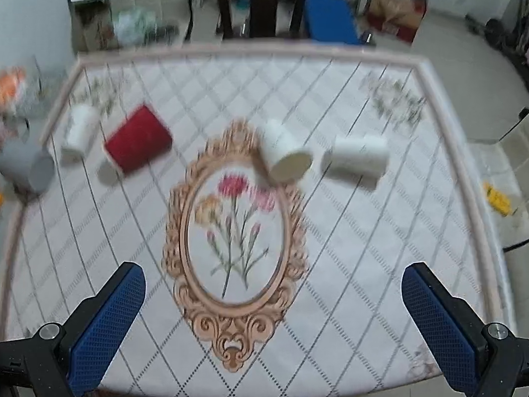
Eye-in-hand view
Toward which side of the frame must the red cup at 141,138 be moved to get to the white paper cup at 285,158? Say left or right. Right.
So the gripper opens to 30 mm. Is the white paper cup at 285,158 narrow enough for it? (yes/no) No.
